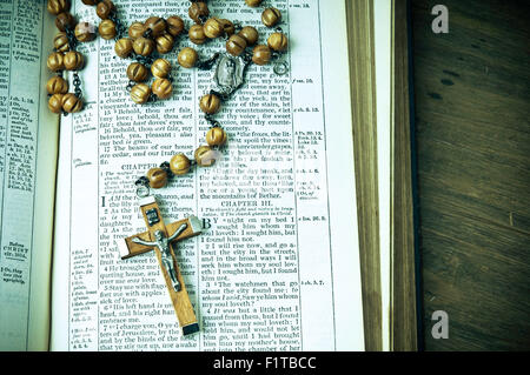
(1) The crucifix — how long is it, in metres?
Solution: roughly 0.049 m
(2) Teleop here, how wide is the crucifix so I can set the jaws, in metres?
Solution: roughly 0.029 m
